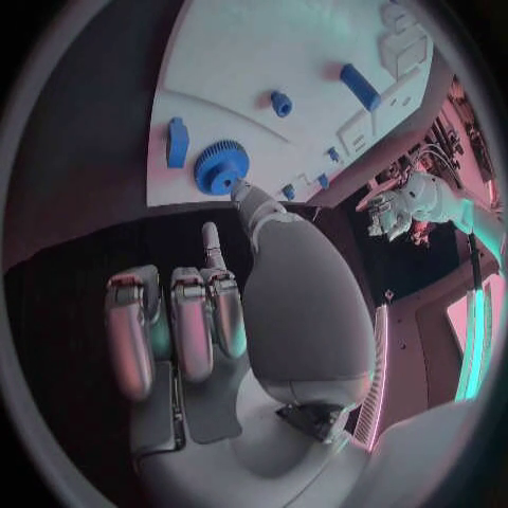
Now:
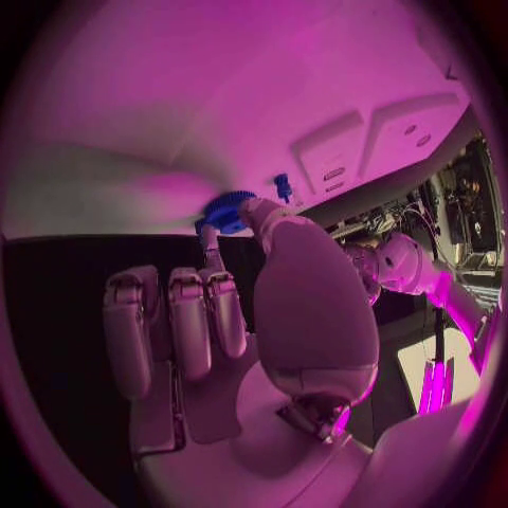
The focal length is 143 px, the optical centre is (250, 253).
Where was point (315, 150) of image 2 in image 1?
[348, 131]
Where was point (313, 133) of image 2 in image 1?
[346, 124]
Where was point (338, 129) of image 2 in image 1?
[356, 119]
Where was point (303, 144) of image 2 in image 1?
[342, 130]
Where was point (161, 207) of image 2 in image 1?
[273, 176]
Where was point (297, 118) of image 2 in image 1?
[339, 120]
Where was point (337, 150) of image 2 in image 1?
[357, 128]
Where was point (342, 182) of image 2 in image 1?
[364, 143]
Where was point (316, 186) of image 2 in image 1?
[350, 150]
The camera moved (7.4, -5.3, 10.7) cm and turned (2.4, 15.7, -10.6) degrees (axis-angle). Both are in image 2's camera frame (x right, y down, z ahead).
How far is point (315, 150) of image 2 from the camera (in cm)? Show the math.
Match in image 1: (348, 131)
Lens distortion: too large to triangulate
Depth ≈ 8.7 cm
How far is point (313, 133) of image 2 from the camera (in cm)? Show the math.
Match in image 1: (346, 124)
Lens distortion: too large to triangulate
Depth ≈ 7.8 cm
